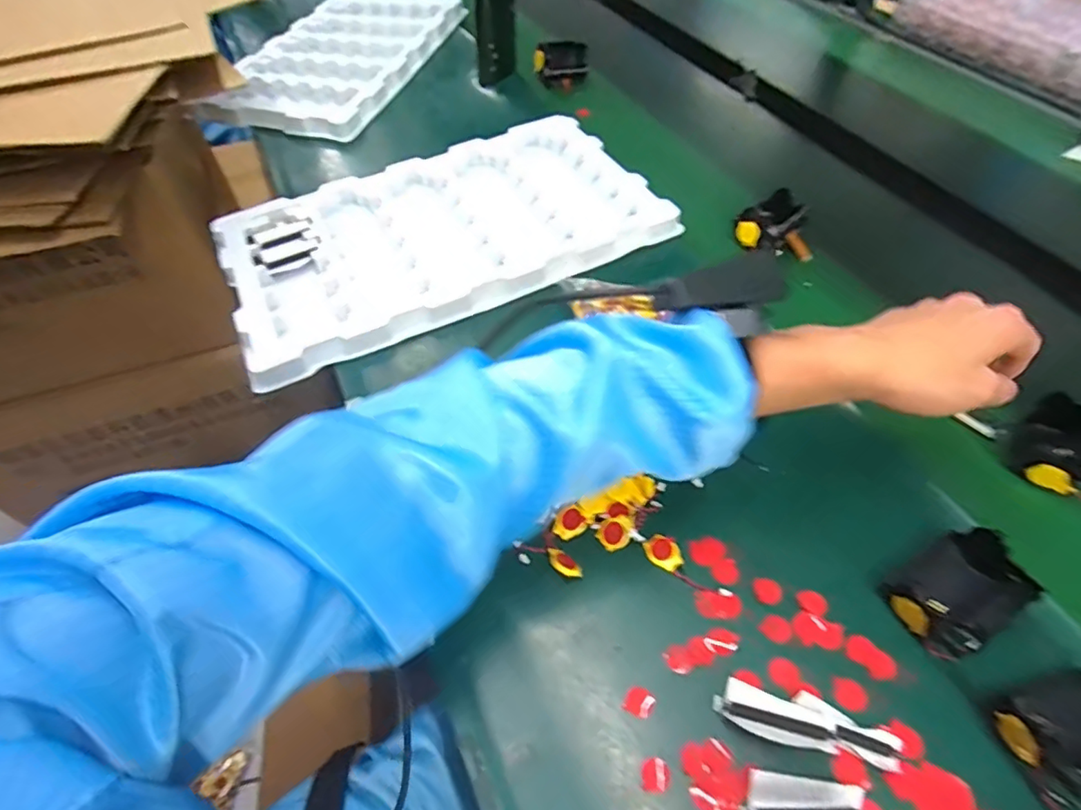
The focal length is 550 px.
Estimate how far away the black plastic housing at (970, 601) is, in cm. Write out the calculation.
Edge pixels: (906, 628), (1007, 548)
Actual span ≈ 7.9 cm
Span in the image = √((1007 − 906)² + (628 − 548)²) = 129 px
Depth = focal length × actual span ÷ span in the image = 550 × 7.9 ÷ 129 = 33.7 cm
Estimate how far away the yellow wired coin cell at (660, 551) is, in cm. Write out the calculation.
Edge pixels: (652, 536), (675, 571)
Actual span ≈ 2.8 cm
Span in the image = √((675 − 652)² + (571 − 536)²) = 42 px
Depth = focal length × actual span ÷ span in the image = 550 × 2.8 ÷ 42 = 36.7 cm
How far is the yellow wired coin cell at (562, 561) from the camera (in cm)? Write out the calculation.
Edge pixels: (547, 548), (577, 578)
Actual span ≈ 2.8 cm
Span in the image = √((577 − 547)² + (578 − 548)²) = 42 px
Depth = focal length × actual span ÷ span in the image = 550 × 2.8 ÷ 42 = 36.7 cm
